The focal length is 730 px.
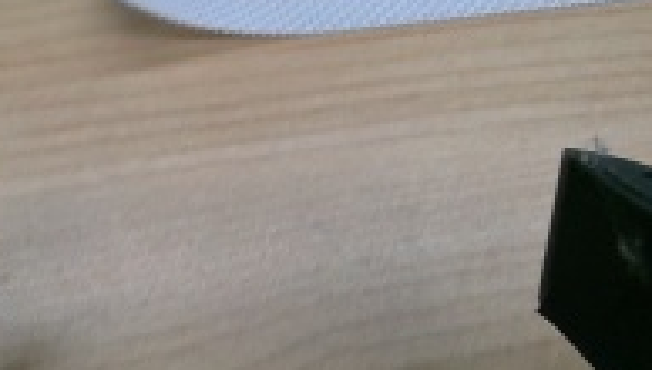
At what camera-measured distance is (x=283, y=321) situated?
11.8 centimetres

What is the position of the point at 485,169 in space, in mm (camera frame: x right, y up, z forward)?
(28, 3, 141)

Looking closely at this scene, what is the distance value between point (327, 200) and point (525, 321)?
0.037m

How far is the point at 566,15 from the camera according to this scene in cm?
16.5

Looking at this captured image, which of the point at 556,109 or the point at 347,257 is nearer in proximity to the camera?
the point at 347,257

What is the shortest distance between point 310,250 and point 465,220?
1.12 inches

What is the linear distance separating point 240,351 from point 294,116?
0.046m

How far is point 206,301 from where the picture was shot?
0.383 ft

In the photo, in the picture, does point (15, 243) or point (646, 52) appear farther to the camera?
point (646, 52)

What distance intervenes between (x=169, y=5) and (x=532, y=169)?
0.246 feet

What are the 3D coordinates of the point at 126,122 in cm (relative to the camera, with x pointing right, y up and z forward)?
(-3.7, 1.1, 13.0)

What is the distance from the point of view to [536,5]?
6.48 inches

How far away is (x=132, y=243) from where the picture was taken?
119mm

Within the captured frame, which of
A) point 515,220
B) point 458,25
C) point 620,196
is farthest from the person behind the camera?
point 458,25

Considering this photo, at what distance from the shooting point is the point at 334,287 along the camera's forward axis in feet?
0.403

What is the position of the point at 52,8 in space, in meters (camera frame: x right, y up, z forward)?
(-0.056, 0.036, 0.141)

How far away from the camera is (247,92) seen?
139 millimetres

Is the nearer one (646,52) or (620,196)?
(620,196)

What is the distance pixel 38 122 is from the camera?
127 mm

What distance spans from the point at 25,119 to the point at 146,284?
0.129ft

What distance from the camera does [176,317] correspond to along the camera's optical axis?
115 mm

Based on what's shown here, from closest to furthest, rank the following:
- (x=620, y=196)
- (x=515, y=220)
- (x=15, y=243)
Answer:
(x=620, y=196) → (x=15, y=243) → (x=515, y=220)

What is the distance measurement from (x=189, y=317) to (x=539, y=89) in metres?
0.084
